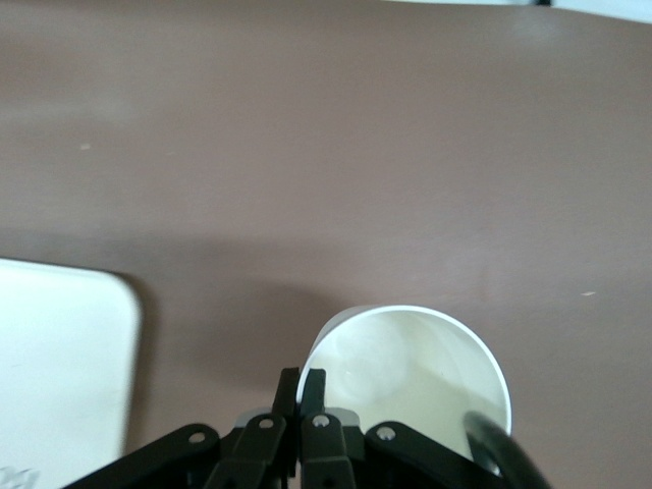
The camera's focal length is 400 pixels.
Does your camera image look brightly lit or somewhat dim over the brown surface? Somewhat dim
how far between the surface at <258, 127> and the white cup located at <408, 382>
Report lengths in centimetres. Roughly 20.3 cm.
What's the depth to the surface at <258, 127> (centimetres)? Roughly 29.1 cm.
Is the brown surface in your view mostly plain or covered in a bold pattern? Mostly plain
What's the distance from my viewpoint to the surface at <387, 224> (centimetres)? Roughly 28.7 cm.
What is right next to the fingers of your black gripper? A white cup is right next to the gripper fingers.
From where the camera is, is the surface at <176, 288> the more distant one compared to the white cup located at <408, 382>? Yes.
